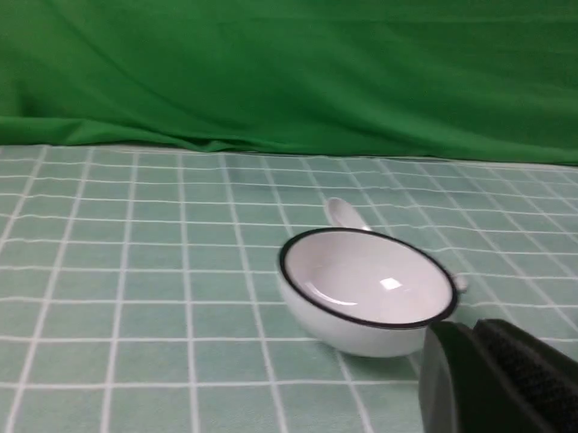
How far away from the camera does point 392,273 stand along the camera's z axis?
0.386 m

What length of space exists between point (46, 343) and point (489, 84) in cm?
57.6

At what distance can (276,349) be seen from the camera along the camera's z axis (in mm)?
352

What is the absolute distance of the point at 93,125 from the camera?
59.6cm

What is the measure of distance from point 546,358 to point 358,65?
0.574 meters

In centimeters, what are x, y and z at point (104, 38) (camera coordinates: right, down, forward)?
(-19.6, -18.9, 57.1)

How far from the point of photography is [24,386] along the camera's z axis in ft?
0.974

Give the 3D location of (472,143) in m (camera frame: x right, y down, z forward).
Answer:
(0.231, -0.092, 0.703)

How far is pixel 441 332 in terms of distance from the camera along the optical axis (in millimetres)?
110

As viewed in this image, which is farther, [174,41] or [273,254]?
[174,41]

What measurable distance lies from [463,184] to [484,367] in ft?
1.873

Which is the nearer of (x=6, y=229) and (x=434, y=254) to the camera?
(x=6, y=229)

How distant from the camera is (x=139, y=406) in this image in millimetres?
296

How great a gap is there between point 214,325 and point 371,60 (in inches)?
15.65

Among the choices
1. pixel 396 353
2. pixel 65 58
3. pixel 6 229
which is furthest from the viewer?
pixel 65 58

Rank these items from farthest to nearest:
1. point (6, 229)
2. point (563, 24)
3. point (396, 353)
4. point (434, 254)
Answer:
point (563, 24)
point (434, 254)
point (6, 229)
point (396, 353)

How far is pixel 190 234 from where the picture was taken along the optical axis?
0.467 m

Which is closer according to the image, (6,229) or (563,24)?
(6,229)

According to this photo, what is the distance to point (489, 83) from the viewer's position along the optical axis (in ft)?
2.225

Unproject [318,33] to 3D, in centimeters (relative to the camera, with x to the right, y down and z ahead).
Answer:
(3.2, -20.2, 60.8)

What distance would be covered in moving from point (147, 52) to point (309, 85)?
183 mm

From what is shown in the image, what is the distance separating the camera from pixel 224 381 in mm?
321

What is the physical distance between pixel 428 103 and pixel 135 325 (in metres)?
0.467
